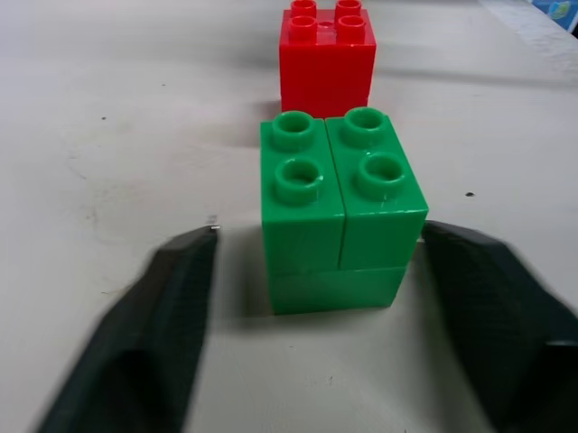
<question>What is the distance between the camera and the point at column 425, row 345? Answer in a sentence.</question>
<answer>That's 0.083 meters.</answer>
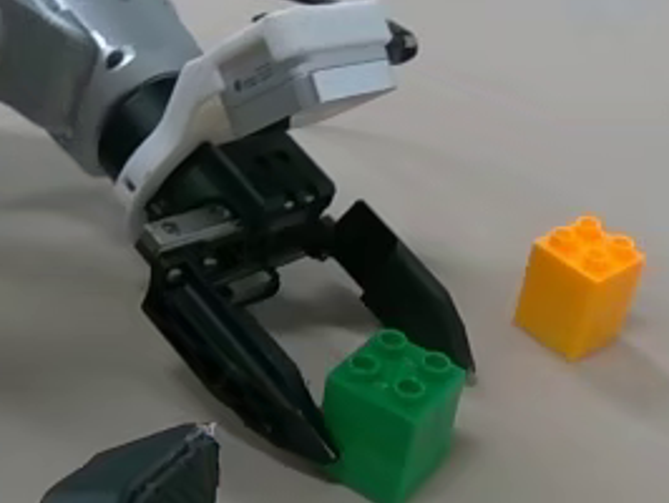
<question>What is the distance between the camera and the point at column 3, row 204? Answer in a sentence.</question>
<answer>That's 0.394 meters.</answer>
